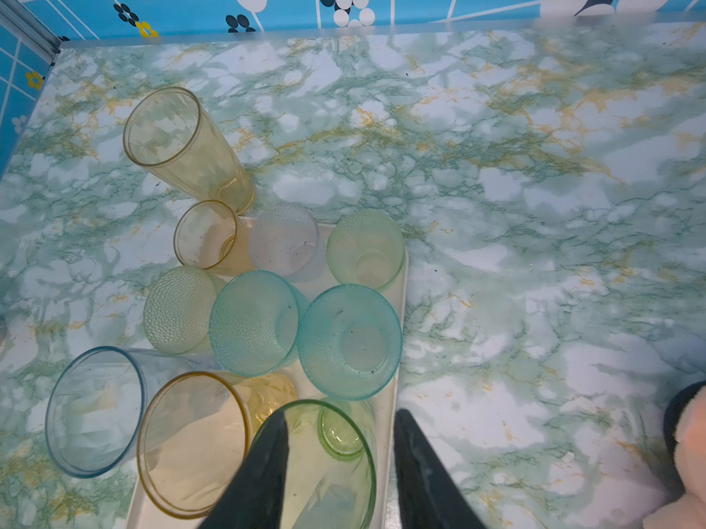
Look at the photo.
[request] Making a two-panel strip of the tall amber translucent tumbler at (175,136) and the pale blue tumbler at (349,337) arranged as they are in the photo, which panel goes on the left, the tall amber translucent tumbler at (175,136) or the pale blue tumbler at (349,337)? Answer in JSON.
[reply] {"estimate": "the tall amber translucent tumbler"}
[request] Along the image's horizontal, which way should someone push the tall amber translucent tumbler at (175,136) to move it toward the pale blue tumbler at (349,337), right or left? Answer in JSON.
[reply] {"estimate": "right"}
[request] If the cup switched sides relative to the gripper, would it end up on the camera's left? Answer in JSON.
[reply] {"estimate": "no"}
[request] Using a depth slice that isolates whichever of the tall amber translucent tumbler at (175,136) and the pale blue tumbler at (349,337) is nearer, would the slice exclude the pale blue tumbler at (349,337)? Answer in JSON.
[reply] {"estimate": "no"}
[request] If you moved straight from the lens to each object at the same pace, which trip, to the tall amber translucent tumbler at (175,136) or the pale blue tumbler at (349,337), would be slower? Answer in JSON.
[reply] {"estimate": "the tall amber translucent tumbler"}
